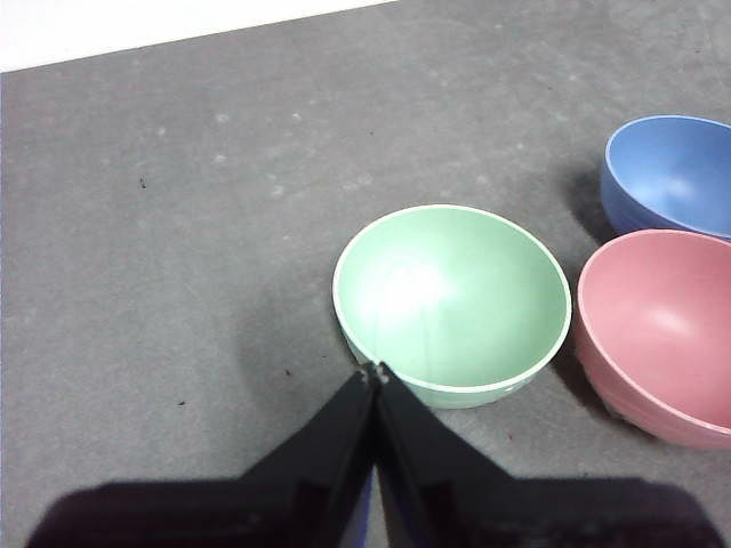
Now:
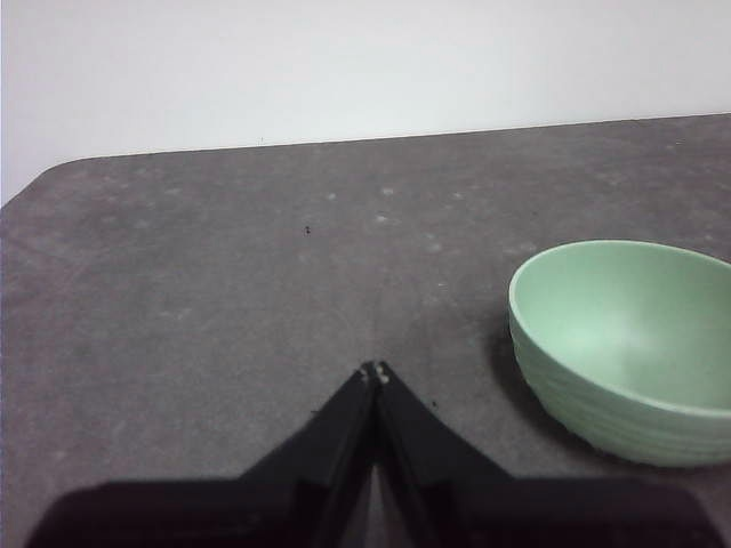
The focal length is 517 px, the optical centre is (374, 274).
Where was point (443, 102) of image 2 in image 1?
out of view
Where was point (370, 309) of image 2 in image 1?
[221, 279]
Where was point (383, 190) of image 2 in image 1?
[217, 116]
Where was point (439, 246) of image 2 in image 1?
[281, 188]
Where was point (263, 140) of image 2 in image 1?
[68, 52]
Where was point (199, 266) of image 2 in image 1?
[32, 251]
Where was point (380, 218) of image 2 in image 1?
[219, 158]
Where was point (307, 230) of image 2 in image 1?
[142, 183]
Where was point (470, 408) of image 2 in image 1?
[317, 370]
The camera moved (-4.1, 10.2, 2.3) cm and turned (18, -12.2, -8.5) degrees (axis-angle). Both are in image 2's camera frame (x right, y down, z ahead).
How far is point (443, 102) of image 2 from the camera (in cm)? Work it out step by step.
Match in image 1: out of view, so can't triangulate
Depth by eye ~ 78.4 cm
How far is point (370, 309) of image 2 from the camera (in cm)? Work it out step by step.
Match in image 1: (221, 279)
Lens distortion: small
With the camera's turn undone = (221, 279) rotated by (-18, 12.2, 8.5) degrees = (320, 429)
Disparity in y = 429 - 309 = 120 px
Pixels from centre = 429 - 274 = 155 px
Depth = (focal length * move down - pixels from centre * move ahead) / disparity = (517 * 10.2 - 155 * 2.3) / 120 = (5273.4 - 356.5) / 120 = 4916.9 / 120 = 41.0 cm
